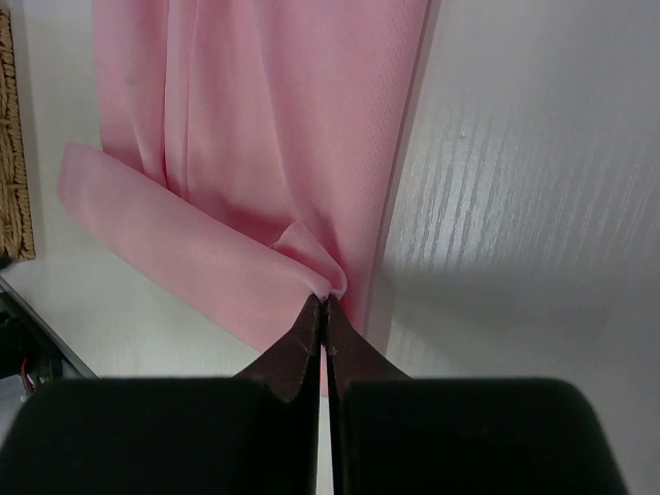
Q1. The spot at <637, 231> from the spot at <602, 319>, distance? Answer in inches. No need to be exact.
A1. The distance is about 1 in.

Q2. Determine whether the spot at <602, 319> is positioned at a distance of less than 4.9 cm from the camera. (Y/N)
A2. N

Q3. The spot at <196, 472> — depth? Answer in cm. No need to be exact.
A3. 3 cm, roughly.

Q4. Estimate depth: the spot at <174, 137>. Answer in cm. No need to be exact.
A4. Its depth is about 22 cm.

